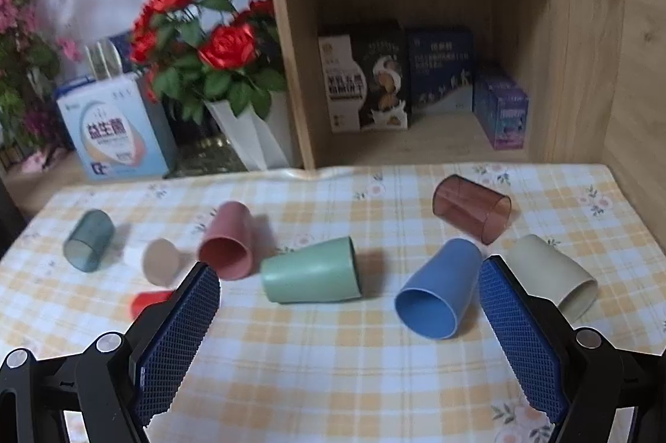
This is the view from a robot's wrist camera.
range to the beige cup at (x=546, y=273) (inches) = 12.7
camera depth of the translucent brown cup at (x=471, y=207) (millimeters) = 444
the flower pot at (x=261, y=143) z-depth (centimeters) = 61.1
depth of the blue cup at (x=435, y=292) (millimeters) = 315
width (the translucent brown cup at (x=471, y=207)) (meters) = 0.063
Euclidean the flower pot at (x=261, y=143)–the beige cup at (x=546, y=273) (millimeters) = 478
